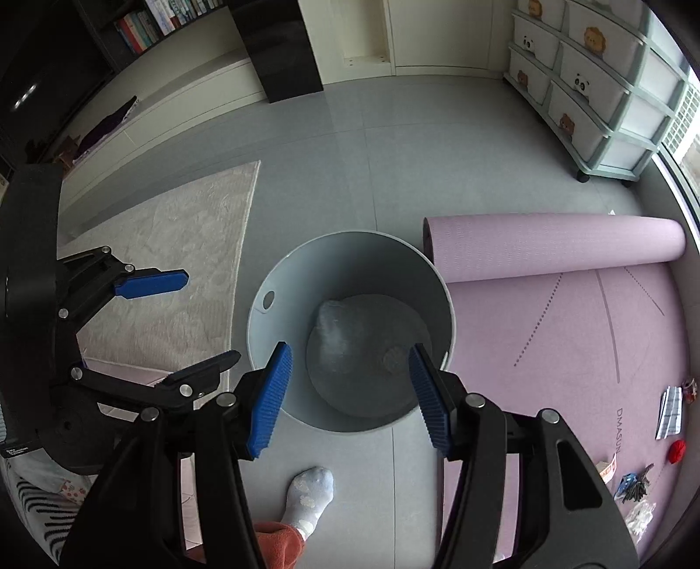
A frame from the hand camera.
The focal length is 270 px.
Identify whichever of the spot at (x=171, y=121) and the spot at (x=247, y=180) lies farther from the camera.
the spot at (x=171, y=121)
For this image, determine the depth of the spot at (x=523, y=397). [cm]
approximately 42.7cm
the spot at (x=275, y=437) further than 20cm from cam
yep
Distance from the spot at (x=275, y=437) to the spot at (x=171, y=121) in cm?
approximately 147.3cm
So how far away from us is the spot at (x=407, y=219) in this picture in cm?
approximately 63.2cm
